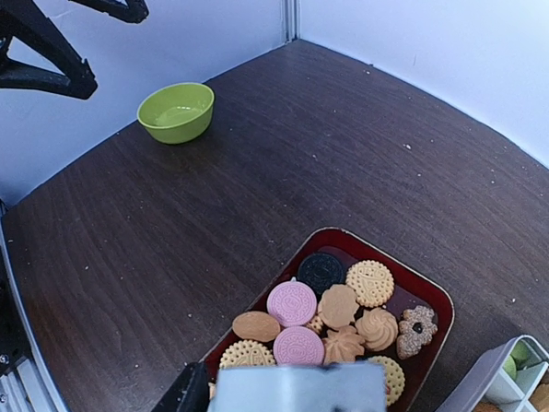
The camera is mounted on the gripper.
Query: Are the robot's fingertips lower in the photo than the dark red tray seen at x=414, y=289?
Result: yes
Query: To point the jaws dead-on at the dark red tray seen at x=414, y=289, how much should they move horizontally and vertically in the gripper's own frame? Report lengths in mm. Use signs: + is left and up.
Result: [-152, -96]
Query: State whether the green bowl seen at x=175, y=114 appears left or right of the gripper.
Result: left
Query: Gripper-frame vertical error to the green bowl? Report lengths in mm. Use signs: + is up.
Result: 38
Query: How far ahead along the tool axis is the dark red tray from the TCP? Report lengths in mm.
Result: 159
